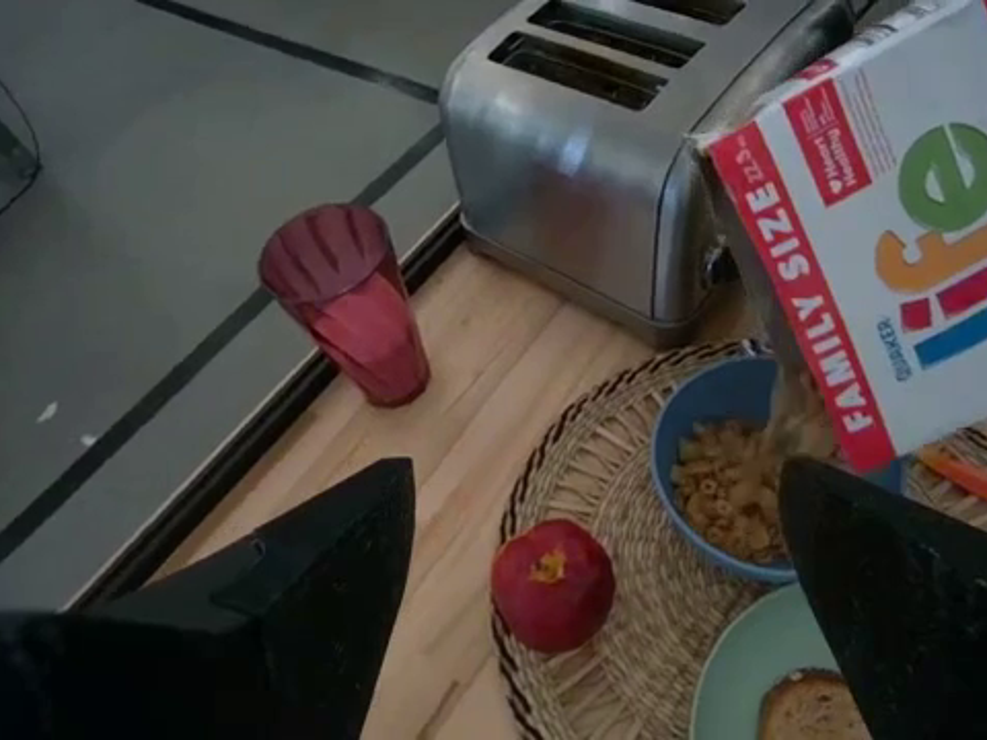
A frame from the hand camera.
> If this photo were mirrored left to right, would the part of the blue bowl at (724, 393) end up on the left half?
yes
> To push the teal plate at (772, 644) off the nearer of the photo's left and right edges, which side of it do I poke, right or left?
left
